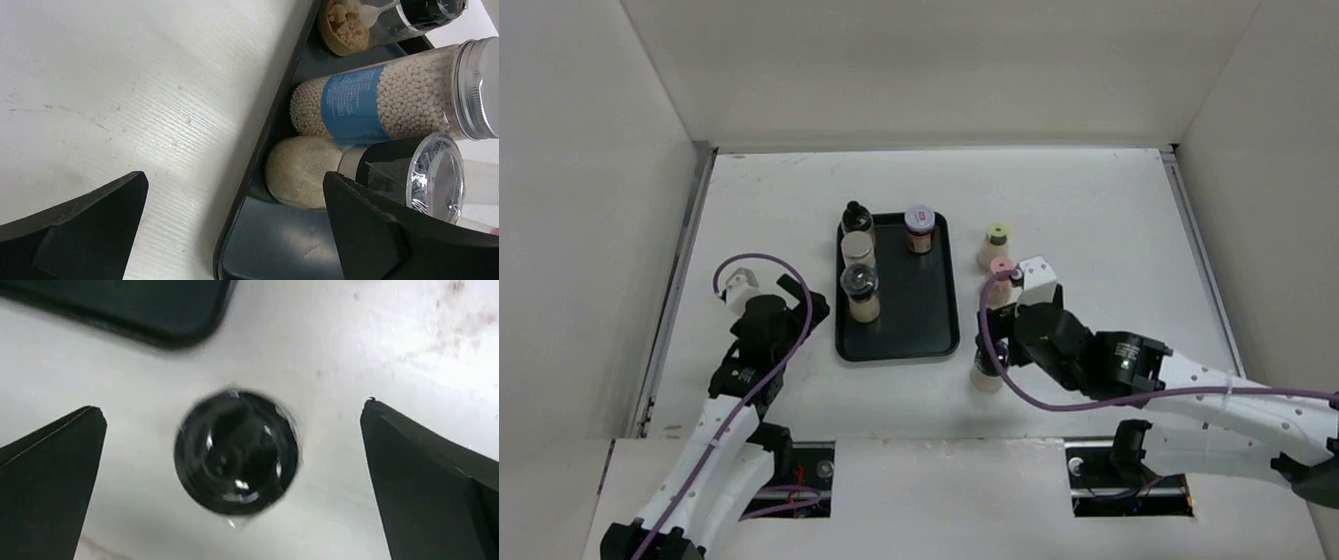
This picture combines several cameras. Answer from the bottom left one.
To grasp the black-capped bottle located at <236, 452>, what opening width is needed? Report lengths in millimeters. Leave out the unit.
59
